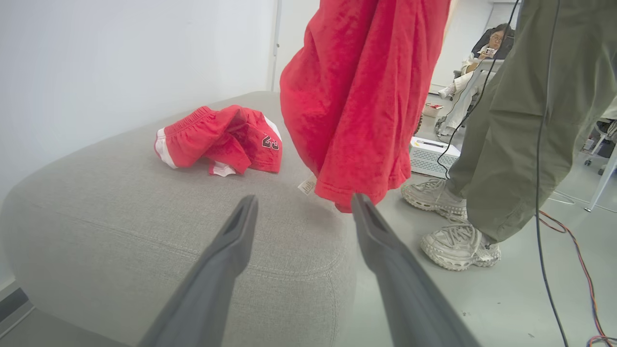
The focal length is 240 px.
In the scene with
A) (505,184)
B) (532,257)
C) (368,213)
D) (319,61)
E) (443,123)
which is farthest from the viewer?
(443,123)

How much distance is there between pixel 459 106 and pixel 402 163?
2283 mm

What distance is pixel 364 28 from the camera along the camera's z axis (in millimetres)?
220

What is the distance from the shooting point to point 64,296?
1.062ft

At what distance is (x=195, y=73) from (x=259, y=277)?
0.88m

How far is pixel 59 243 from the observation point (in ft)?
0.96

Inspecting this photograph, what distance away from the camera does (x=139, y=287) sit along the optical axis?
0.29 m

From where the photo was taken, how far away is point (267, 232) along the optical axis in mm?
315

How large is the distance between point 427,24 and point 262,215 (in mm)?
287

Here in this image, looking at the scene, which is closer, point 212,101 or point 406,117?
point 406,117

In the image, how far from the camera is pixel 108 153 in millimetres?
401

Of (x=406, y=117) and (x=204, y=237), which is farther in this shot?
(x=204, y=237)

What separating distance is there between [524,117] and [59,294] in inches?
39.04

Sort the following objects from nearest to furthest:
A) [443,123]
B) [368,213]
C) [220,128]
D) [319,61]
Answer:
[368,213], [319,61], [220,128], [443,123]

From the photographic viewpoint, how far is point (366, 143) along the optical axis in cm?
24.8

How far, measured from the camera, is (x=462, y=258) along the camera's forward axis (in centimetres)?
75.6

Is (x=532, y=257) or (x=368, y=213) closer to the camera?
(x=368, y=213)

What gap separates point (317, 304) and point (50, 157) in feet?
2.17

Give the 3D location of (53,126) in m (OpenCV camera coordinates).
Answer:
(-0.567, -0.125, 0.482)

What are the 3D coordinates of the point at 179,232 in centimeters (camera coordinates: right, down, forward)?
(-17.0, 6.4, 30.0)

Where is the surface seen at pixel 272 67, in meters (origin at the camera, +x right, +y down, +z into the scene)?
(-0.242, -0.729, 1.471)

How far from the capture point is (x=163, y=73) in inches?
29.18

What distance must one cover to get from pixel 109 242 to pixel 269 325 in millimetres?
230
